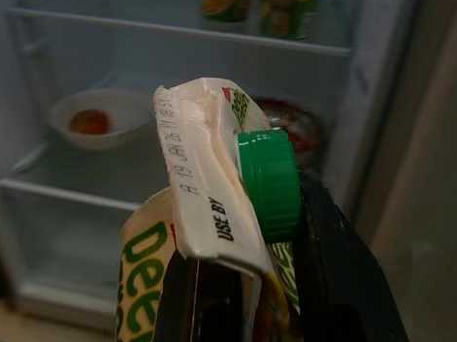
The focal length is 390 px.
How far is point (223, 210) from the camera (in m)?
0.072
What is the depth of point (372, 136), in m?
0.371
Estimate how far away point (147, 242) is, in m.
0.121
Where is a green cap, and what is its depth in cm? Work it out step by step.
Location: (268, 181)
Edge pixels: (263, 129), (280, 243)
Apparent span = sqrt((280 - 263)^2 + (243 - 129)^2) = 115 px
True span: about 2.6 cm
Depth = focal length * true span / apparent span = 390 * 2.6 / 115 = 8.8 cm
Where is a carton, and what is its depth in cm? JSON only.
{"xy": [196, 262], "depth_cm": 6.8}
